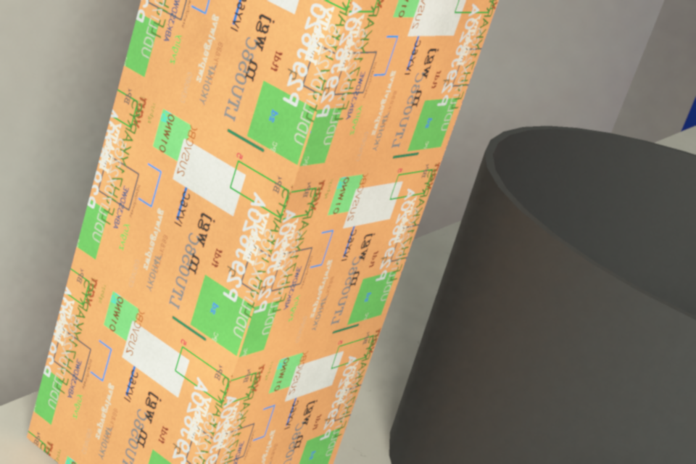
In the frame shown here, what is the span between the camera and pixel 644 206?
58.0 cm

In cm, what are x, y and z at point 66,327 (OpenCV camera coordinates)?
(-8.6, 2.9, 43.0)

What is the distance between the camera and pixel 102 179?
0.41 m

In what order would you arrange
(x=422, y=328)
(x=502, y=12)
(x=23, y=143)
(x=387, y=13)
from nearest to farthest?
(x=387, y=13), (x=23, y=143), (x=422, y=328), (x=502, y=12)

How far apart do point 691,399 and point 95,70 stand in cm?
27.8

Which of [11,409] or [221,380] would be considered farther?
[11,409]

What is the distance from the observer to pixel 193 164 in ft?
1.28

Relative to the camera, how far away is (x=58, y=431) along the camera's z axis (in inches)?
17.23

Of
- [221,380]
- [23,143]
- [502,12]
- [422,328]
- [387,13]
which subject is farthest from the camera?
[502,12]

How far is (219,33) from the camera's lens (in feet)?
1.25

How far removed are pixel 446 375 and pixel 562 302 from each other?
0.06 metres

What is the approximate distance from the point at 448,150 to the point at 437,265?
0.25 metres

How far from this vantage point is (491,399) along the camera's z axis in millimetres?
445

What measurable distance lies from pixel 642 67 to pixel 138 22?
10.506 ft

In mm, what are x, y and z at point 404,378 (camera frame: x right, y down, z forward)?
(23, 60, 570)

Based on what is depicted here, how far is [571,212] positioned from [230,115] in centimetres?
22.7

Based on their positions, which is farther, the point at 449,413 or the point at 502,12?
the point at 502,12

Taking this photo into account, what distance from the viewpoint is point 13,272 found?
573 mm

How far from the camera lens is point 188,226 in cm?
39.5

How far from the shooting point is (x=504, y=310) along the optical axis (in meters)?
0.44

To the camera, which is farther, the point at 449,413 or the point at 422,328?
the point at 422,328

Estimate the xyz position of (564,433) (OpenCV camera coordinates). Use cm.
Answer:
(6.6, 6.1, 42.5)

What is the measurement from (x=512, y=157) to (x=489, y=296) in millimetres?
94
